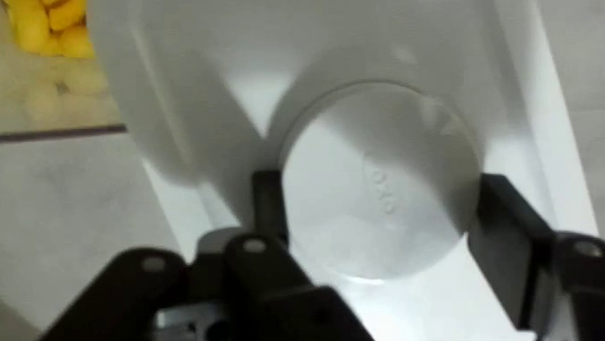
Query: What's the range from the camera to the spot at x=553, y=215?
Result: 17.9 centimeters
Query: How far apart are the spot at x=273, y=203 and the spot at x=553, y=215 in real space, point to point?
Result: 8.0 centimeters
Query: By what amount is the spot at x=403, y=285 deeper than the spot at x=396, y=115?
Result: 2.4 centimeters
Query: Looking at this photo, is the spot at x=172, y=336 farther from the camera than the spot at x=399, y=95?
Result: no
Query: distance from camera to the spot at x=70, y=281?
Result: 43.5 centimeters
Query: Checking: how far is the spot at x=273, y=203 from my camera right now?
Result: 14.6 centimeters
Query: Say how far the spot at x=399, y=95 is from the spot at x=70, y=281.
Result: 34.3 centimeters
